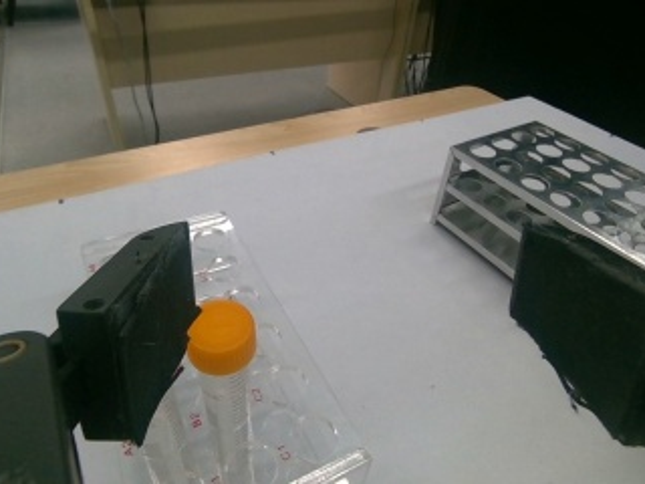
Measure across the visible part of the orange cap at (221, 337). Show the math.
Real size ≈ 2.2 cm
Edge pixels: (221, 299), (221, 374)
Size in pixels = 374 − 299 = 75 px
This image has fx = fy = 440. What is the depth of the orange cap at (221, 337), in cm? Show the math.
Depth = focal length × real size ÷ size in pixels = 440 × 2.2 ÷ 75 = 12.9 cm
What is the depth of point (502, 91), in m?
1.30
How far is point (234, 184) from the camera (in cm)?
40.1
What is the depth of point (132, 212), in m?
0.36
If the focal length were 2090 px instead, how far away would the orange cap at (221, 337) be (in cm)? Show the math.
Depth = focal length × real size ÷ size in pixels = 2090 × 2.2 ÷ 75 = 61.3 cm
